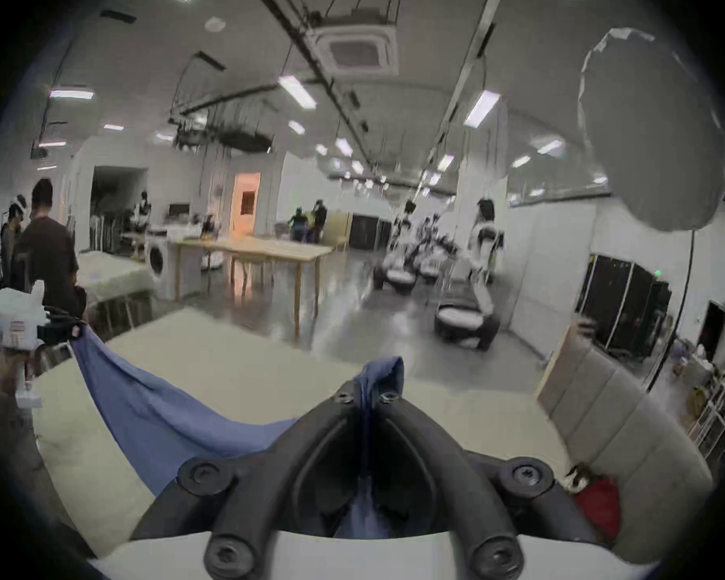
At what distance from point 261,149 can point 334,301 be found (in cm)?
606.0

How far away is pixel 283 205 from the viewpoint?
6.663 meters

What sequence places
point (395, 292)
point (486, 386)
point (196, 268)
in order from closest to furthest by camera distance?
point (486, 386) → point (196, 268) → point (395, 292)

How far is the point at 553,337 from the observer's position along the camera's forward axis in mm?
1864

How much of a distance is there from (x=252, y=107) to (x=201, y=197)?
11.704 ft

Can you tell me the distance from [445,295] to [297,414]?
3.739 meters

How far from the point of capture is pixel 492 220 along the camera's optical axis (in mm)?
2006

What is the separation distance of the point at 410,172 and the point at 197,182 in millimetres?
7555

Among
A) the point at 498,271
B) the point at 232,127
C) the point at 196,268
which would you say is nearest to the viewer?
the point at 196,268

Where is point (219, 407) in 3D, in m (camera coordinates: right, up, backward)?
(-0.467, -0.384, -0.580)

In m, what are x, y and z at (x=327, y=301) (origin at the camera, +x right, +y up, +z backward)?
(-0.479, -0.154, -3.097)

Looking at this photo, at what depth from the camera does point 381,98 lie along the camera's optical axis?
5.000 meters

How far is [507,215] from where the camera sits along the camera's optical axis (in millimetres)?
3007

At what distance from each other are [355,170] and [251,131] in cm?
380.4

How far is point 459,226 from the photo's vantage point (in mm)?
5150

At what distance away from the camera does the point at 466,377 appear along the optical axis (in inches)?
66.22

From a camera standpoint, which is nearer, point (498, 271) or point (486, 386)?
point (486, 386)

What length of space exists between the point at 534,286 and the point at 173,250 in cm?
431.1

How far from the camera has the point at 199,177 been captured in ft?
18.650

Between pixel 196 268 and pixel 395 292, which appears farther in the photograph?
pixel 395 292

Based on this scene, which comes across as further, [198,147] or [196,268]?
[198,147]

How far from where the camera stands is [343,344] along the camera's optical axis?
2.037m

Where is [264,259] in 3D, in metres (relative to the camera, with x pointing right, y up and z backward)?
(-0.793, 0.244, -1.718)
